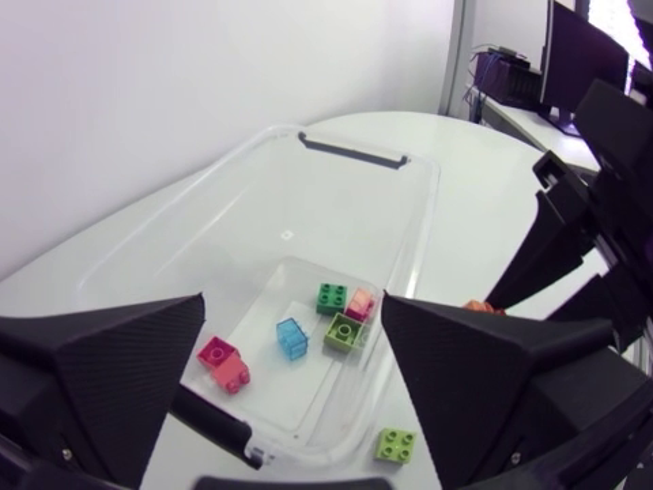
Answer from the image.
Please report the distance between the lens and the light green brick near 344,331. It's roughly 0.326 metres from the lens.
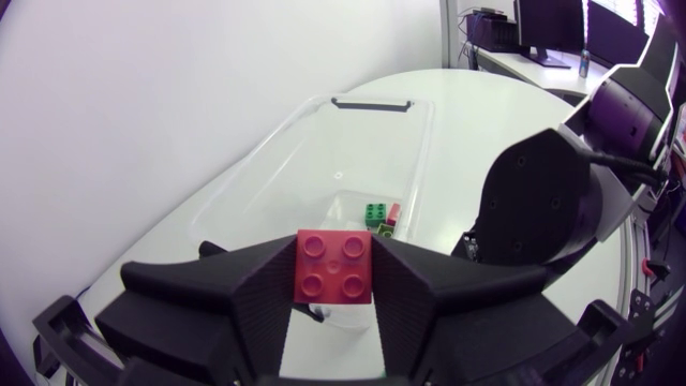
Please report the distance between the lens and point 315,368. It's roughly 0.226 metres from the lens.
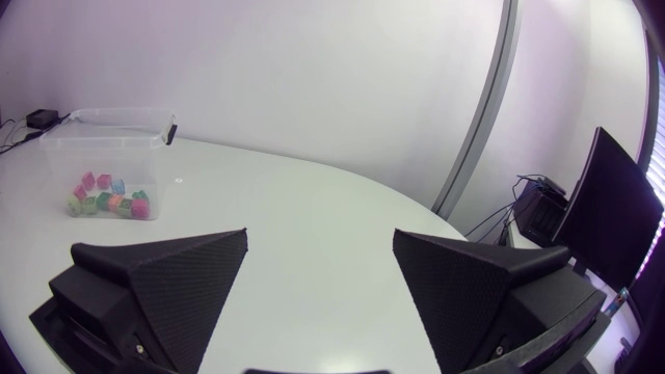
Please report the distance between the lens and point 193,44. It's roughly 0.591 metres from the lens.
